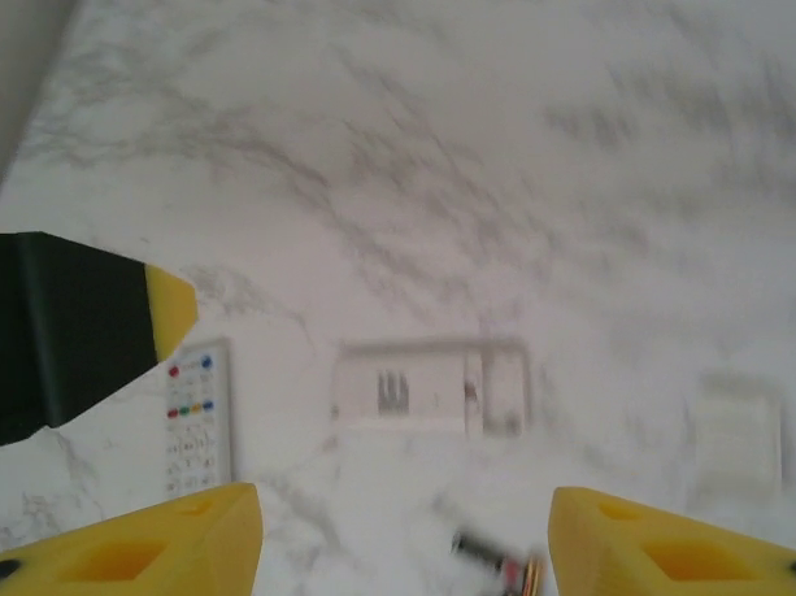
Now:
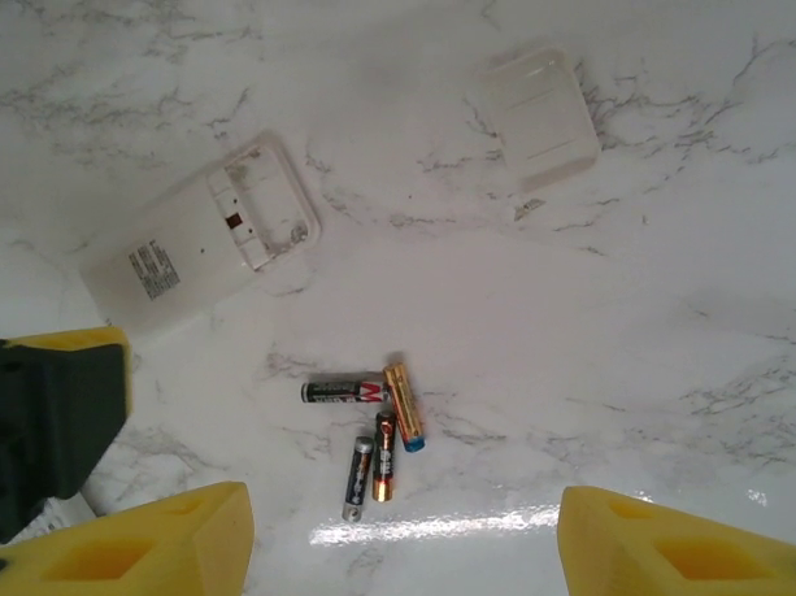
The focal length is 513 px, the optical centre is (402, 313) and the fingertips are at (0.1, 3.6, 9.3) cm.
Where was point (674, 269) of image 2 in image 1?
out of view
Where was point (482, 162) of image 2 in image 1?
[676, 443]
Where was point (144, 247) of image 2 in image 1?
[394, 374]
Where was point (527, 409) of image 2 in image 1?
out of view
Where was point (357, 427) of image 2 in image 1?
[483, 589]
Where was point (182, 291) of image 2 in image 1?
[404, 419]
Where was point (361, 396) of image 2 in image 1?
[501, 566]
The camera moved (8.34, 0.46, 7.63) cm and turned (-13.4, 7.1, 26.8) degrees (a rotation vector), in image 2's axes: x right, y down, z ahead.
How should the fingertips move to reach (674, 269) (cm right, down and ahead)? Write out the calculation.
In image 1: out of view, so can't triangulate
Depth ≈ 21.5 cm
Right of the camera = (x - centre x) * depth / focal length = (674 - 402) * 21.5 / 513 = 11.4 cm
Down from the camera = (y - centre y) * depth / focal length = (269 - 313) * 21.5 / 513 = -1.8 cm
Offset = (right, down, depth) - fingertips = (11.4, -1.8, 21.5) - (0.1, 3.6, 9.3) = (11.3, -5.4, 12.2) cm
Would closing now pinch that exact spot? no
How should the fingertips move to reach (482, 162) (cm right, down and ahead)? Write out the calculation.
In image 1: (676, 443)
Lens distortion: small
Without the rotation = (676, 443) rotated by (13.4, -7.1, -26.8) degrees = (600, 207)
Parallax in x = 600 - 482 = 118 px
Pixels from centre = 600 - 402 = 198 px
Depth = (focal length * move right - pixels from centre * move ahead) / parallax = (513 * 8.34 - 198 * 7.63) / 118 = (4278.42 - 1510.74) / 118 = 2767.68 / 118 = 23.5 cm
Right of the camera = (x - centre x) * depth / focal length = (482 - 402) * 23.5 / 513 = 3.7 cm
Down from the camera = (y - centre y) * depth / focal length = (162 - 313) * 23.5 / 513 = -6.9 cm
Offset = (right, down, depth) - fingertips = (3.7, -6.9, 23.5) - (0.1, 3.6, 9.3) = (3.6, -10.5, 14.2) cm
Would closing now pinch that exact spot? no
